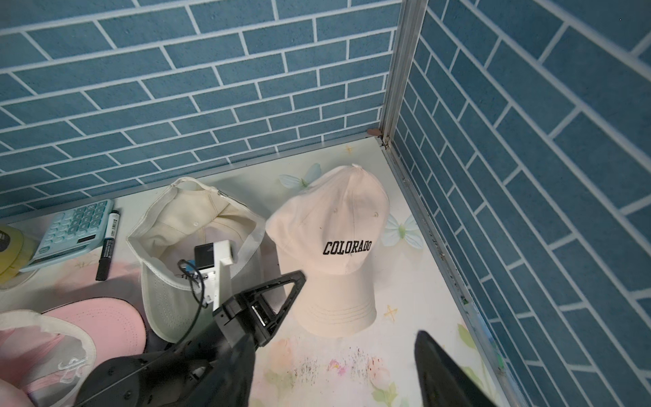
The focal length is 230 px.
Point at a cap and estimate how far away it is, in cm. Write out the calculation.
Location: (326, 226)
Endpoints: (281, 270), (377, 240)
Apparent size = sqrt((377 - 281)**2 + (270 - 240)**2) = 101 px
Real size ~ 14.1 cm
Depth = focal length * real size / apparent size = 230 * 14.1 / 101 = 32.1 cm
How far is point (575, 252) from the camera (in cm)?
26.4
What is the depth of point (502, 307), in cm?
39.4
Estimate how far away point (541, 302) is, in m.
0.32
